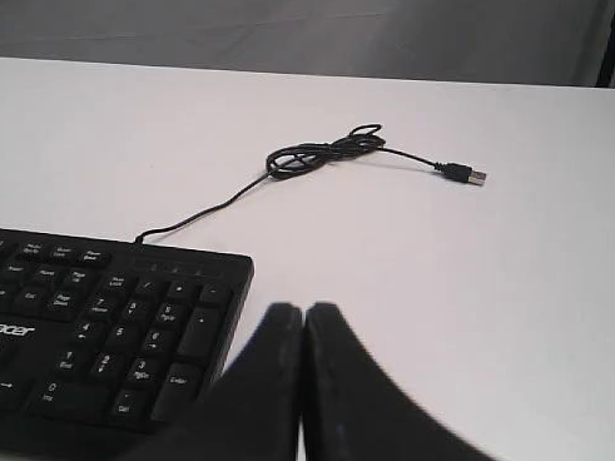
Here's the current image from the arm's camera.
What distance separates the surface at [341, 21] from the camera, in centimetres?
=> ~92 centimeters
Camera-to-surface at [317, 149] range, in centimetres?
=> ~51 centimeters
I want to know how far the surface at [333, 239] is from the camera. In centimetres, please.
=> ~43 centimeters
